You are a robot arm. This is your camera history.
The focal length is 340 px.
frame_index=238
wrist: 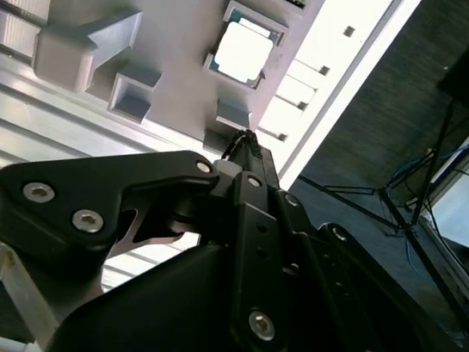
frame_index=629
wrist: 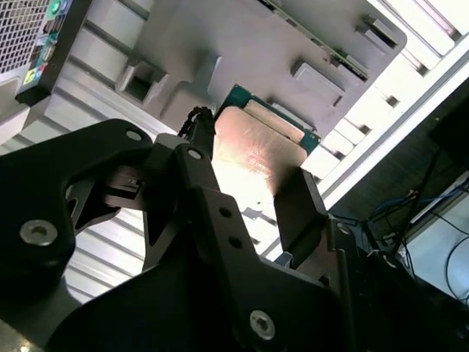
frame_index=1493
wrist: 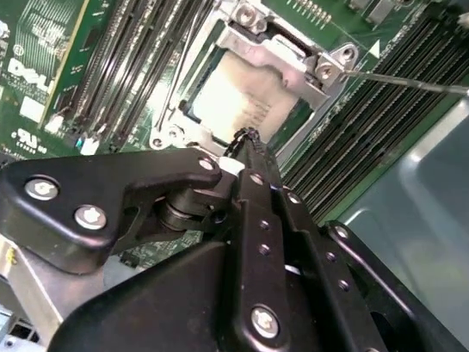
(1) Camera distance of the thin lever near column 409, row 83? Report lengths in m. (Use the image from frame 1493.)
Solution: About 0.123 meters
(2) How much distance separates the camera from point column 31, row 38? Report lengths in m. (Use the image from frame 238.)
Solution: About 0.315 meters
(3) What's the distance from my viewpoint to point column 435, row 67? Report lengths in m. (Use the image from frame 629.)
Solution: About 0.345 meters
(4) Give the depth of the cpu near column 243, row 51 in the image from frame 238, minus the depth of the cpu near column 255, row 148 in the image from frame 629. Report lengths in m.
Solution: 0.150 meters
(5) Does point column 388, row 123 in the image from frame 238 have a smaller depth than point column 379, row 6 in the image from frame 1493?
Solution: No
